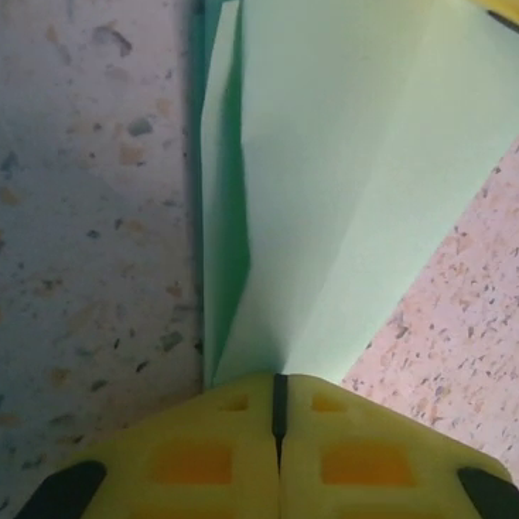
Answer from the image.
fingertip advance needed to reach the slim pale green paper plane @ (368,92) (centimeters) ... 1.6
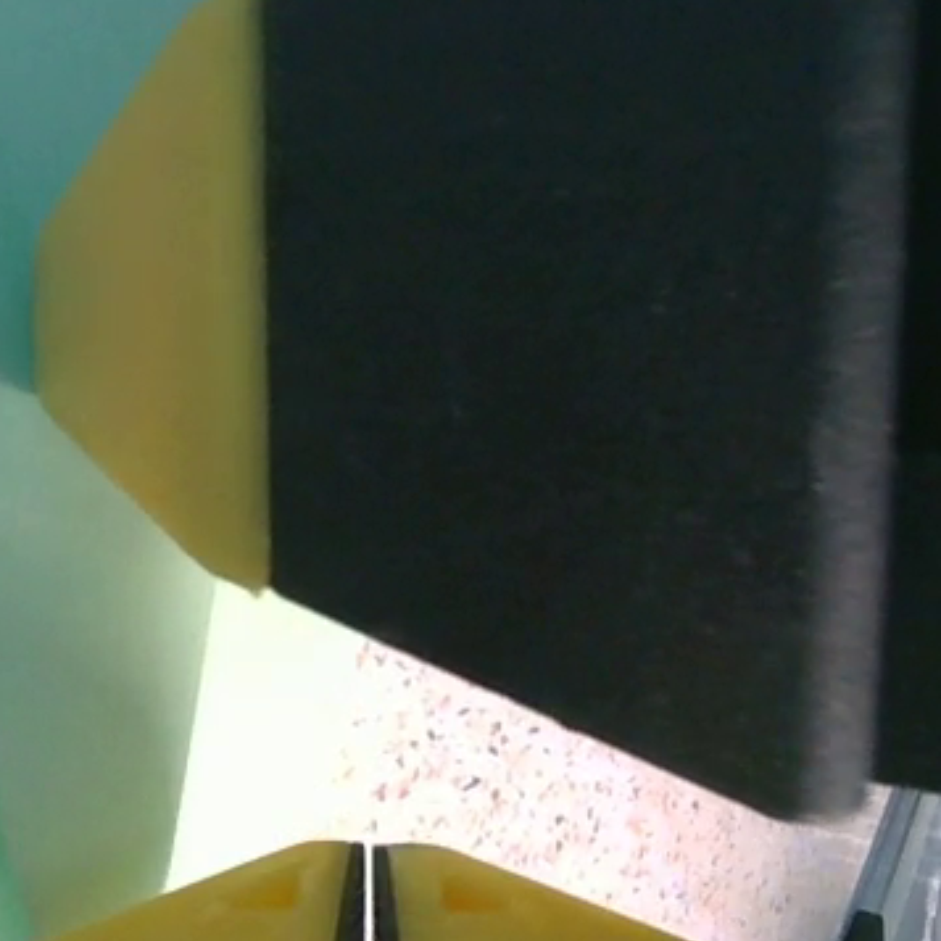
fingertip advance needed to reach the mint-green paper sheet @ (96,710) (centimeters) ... 2.5
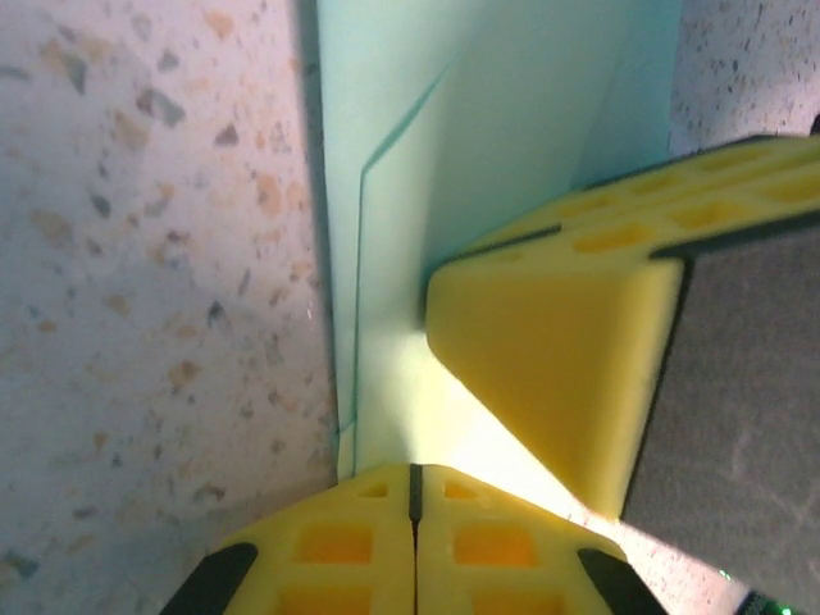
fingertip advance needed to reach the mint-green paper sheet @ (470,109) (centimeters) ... 2.0
